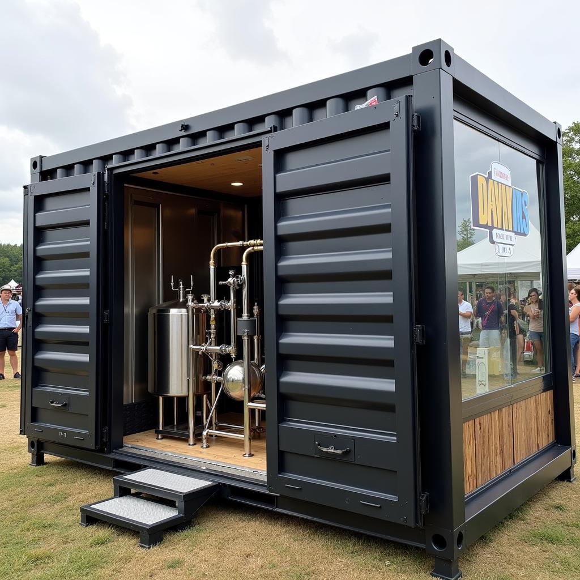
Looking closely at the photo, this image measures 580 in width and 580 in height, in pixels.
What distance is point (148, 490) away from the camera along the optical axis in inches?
140

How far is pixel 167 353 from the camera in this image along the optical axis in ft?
16.6

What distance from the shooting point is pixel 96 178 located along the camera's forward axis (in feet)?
14.3

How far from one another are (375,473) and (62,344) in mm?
3089

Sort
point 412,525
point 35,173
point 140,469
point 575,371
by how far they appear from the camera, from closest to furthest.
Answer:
point 412,525 → point 140,469 → point 35,173 → point 575,371

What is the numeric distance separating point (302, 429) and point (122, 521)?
1.28 meters

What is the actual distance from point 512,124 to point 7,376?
1053 centimetres

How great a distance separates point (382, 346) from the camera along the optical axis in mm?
2787

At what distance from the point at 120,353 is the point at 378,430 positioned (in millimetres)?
2523

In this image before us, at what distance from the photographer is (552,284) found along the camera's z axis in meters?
4.42

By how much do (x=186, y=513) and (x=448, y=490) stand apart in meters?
1.67

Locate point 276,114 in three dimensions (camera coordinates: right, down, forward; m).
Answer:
(-0.09, -1.14, 3.44)

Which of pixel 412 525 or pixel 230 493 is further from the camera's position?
pixel 230 493

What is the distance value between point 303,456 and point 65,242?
2.90m

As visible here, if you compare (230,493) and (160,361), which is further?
(160,361)

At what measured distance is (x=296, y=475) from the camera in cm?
314

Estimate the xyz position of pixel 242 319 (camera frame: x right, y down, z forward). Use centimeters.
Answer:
(-38, 23, 423)

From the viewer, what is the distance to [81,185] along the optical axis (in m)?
4.46

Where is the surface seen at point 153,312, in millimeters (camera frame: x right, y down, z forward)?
(-1330, 218, 5188)

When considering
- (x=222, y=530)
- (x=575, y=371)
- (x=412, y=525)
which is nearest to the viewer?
(x=412, y=525)

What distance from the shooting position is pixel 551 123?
4.38m

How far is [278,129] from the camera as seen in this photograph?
11.2 feet

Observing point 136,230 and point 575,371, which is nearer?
point 136,230
